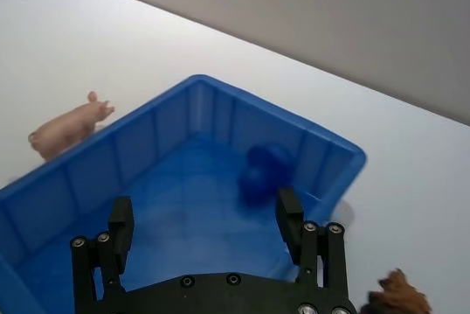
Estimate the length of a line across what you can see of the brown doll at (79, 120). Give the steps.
Physical size ≈ 8.4 cm
Endpoints: (36, 150), (108, 101)
Size in pixels = √((108 − 36)² + (150 − 101)²) = 87 px
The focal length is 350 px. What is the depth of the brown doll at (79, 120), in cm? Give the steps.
Distance from the camera = focal length × physical size ÷ size in pixels = 350 × 8.4 ÷ 87 = 33.8 cm
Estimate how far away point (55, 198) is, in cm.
26.2
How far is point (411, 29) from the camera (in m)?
0.41
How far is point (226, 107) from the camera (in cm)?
33.7
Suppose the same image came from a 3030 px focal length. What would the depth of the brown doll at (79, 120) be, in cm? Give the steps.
Distance from the camera = focal length × physical size ÷ size in pixels = 3030 × 8.4 ÷ 87 = 292.6 cm
